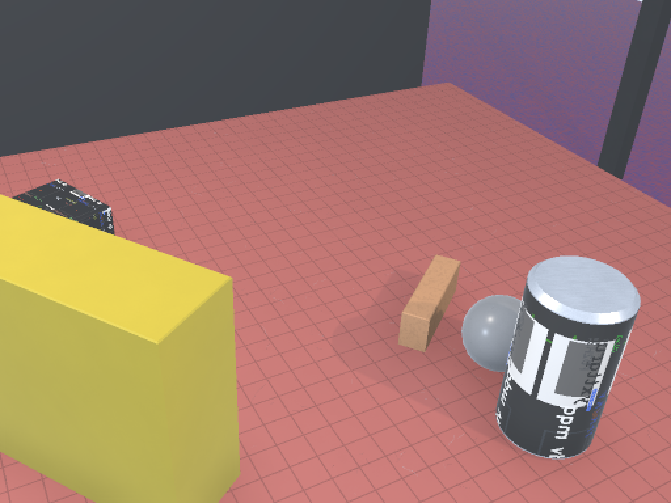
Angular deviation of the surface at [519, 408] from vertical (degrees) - 0°
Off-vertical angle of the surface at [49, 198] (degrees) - 90°
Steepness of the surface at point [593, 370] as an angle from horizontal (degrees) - 90°
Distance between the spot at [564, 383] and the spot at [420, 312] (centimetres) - 13.8 cm
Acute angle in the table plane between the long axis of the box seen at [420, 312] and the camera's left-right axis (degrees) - 67°
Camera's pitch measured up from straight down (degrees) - 56°
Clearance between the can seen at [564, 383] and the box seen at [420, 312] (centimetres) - 6.9 cm
